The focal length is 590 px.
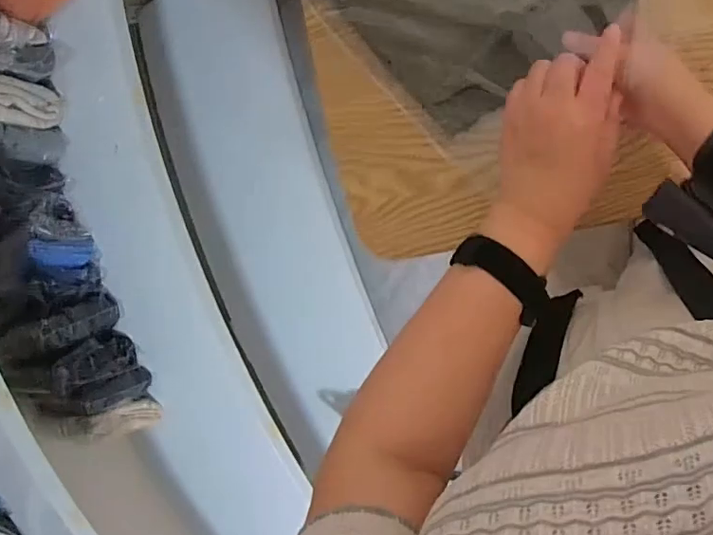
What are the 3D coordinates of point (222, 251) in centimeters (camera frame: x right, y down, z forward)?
(-33.0, -3.3, 140.2)

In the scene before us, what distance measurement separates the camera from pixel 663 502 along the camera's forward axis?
0.191 metres

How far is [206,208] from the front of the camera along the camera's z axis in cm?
136.9

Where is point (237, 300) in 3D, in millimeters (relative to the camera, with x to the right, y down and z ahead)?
(-307, 86, 1460)

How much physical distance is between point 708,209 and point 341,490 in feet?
0.983

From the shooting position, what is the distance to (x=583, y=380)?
1.072 ft

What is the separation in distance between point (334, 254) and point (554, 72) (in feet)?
3.080

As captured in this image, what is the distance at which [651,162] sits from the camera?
0.457 meters

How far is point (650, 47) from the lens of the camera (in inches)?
13.92

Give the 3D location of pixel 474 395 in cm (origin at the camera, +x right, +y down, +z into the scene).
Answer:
(7.1, 8.1, 36.0)

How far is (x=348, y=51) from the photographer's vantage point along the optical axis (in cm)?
50.6

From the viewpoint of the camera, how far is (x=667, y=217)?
0.361 metres

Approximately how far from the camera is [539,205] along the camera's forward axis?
14.39 inches

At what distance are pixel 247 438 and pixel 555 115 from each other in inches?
30.71

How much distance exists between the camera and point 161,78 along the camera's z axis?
1.307 meters
